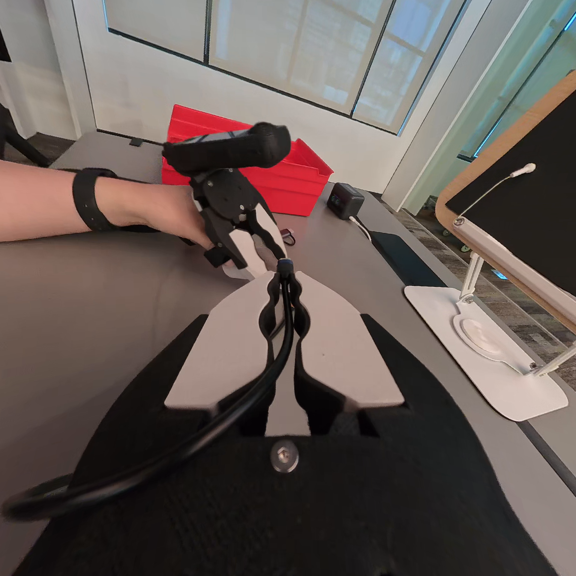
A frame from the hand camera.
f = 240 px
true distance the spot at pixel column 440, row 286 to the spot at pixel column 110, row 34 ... 286.1 cm
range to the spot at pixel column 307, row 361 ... 7.6 cm
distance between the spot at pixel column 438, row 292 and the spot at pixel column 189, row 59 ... 276.9 cm
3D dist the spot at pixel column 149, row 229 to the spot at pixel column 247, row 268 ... 17.3 cm
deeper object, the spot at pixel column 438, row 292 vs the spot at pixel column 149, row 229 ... The spot at pixel column 438, row 292
